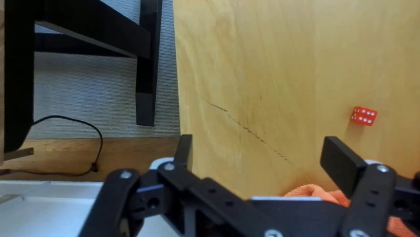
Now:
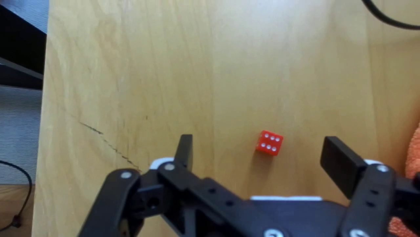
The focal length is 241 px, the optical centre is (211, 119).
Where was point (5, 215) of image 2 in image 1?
[85, 162]
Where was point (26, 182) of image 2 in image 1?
[97, 136]
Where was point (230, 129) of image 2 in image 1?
[328, 105]
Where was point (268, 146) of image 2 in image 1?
[364, 119]
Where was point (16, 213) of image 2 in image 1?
[93, 161]
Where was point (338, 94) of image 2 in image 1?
out of view
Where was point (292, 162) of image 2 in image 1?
[379, 129]
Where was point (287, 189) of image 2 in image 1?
[373, 149]
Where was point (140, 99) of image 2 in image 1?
[254, 84]
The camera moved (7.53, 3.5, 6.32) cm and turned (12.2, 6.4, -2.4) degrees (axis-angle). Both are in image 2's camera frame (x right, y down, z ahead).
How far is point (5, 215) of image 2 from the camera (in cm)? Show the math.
Match in image 1: (85, 162)
Lens distortion: small
Corrected for the turn = (85, 162) rotated by (-12.2, -6.4, 2.4) degrees = (35, 216)
Disparity in x = 35 - 5 = 30 px
Pixels from centre = 35 - 211 = -176 px
Depth = (focal length · move right - pixels from centre · move ahead) / disparity = (241 · 7.53 - (-176) · 6.32) / 30 = (1814.73 - (-1112.32)) / 30 = 2927.05 / 30 = 97.6 cm
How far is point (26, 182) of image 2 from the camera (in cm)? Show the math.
Match in image 1: (97, 136)
Lens distortion: small
Corrected for the turn = (97, 136) rotated by (-12.2, -6.4, 2.4) degrees = (55, 186)
Disparity in x = 55 - 26 = 29 px
Pixels from centre = 55 - 211 = -156 px
Depth = (focal length · move right - pixels from centre · move ahead) / disparity = (241 · 7.53 - (-156) · 6.32) / 29 = (1814.73 - (-985.92)) / 29 = 2800.65 / 29 = 96.6 cm
